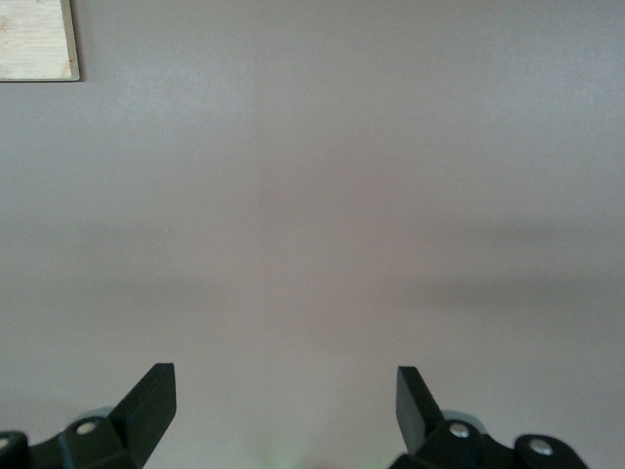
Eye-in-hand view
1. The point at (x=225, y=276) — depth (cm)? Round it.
Roughly 56 cm.
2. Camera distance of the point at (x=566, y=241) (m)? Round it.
Roughly 0.50 m.
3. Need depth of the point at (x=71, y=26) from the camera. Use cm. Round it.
Roughly 48 cm.
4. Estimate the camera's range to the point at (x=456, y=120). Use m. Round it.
Roughly 0.48 m.
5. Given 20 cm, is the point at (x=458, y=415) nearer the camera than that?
No.
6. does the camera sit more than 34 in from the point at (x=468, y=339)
No.
